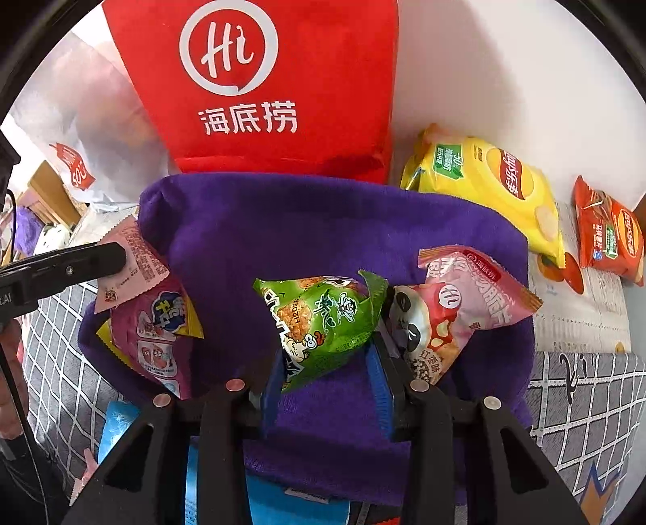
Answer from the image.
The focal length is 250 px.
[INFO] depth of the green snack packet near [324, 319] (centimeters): 9.8
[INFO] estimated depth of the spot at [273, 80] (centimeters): 12.8
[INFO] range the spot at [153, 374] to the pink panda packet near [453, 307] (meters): 0.171
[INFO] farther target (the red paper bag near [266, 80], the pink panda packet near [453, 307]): red paper bag
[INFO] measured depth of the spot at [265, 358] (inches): 3.7
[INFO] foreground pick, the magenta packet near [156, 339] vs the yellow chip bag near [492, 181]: magenta packet
